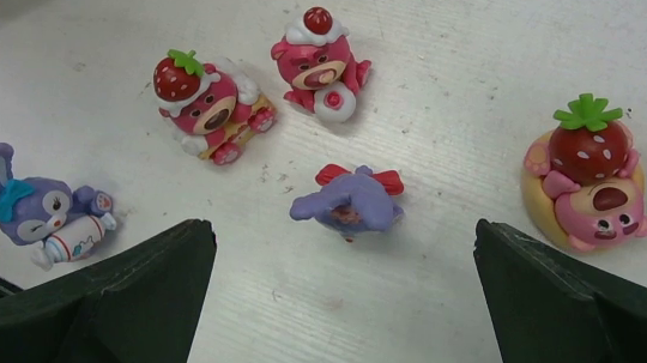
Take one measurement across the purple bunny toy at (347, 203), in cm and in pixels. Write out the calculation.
Real span ≈ 3.9 cm
Endpoints: (295, 201), (397, 205)
Apparent span = √((397 − 295)² + (205 − 201)²) = 102 px
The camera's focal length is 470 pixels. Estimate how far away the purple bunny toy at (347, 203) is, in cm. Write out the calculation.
Depth = focal length × real span / apparent span = 470 × 3.9 / 102 = 18.0 cm
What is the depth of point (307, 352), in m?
0.246
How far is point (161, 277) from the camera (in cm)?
10.9
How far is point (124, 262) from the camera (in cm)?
10.1
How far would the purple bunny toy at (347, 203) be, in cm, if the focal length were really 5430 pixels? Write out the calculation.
Depth = focal length × real span / apparent span = 5430 × 3.9 / 102 = 207.6 cm
